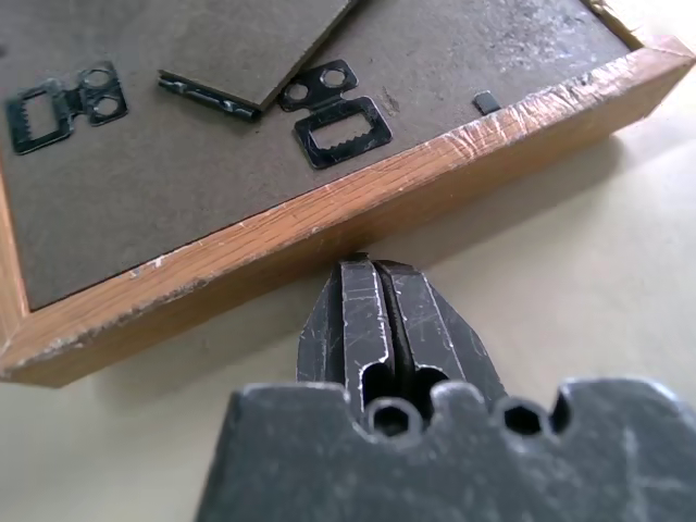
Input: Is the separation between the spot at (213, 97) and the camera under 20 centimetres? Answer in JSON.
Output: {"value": true}
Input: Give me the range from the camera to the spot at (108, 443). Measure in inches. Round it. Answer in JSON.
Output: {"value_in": 4}
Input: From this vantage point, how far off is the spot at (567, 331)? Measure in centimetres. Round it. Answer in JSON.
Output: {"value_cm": 10}
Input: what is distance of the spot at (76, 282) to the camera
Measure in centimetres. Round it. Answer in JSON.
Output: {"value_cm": 9}
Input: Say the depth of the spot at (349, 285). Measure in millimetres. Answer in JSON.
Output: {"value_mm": 82}
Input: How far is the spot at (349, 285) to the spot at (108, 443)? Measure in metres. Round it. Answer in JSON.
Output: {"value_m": 0.08}
